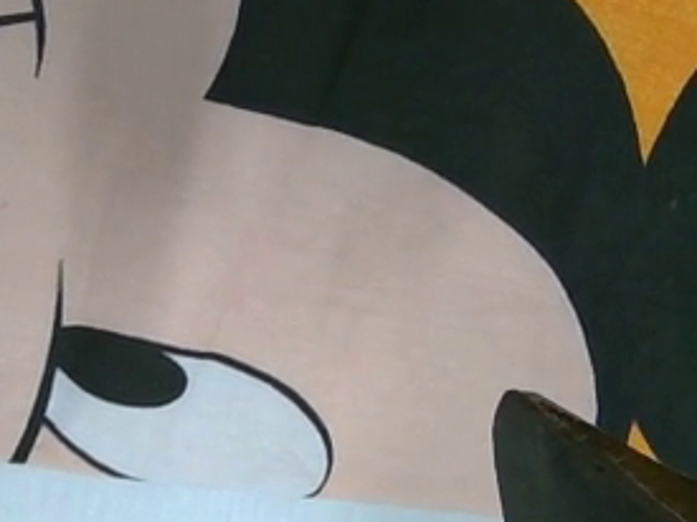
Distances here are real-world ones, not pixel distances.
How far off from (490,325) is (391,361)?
2.5 cm

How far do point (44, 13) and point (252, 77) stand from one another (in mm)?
43

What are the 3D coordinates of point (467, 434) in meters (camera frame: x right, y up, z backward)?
(0.029, -0.044, -0.255)

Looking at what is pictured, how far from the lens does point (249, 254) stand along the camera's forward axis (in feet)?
0.710

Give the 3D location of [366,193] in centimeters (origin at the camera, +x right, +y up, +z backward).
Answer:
(0.3, 1.4, -21.8)

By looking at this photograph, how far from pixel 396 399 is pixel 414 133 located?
0.067m

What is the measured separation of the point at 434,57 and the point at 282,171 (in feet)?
0.127

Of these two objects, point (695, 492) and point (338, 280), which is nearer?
point (695, 492)

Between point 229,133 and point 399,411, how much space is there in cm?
8.5

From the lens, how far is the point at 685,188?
0.798 feet

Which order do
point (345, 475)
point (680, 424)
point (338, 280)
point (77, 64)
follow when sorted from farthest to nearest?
1. point (680, 424)
2. point (345, 475)
3. point (338, 280)
4. point (77, 64)

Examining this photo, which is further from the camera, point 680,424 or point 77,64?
point 680,424

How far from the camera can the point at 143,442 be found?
0.228 meters

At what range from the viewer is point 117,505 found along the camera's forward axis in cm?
23.5

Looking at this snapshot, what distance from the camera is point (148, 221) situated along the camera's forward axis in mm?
206

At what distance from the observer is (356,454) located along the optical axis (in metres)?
0.248

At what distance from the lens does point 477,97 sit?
21.6 centimetres

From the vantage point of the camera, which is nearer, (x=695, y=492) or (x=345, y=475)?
(x=695, y=492)

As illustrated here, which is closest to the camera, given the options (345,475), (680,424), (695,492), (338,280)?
(695,492)

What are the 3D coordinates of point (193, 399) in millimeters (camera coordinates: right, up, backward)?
(-36, -32, -227)

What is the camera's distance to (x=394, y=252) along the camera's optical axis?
22.7cm

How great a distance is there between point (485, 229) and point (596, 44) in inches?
1.79

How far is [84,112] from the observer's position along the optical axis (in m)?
0.193
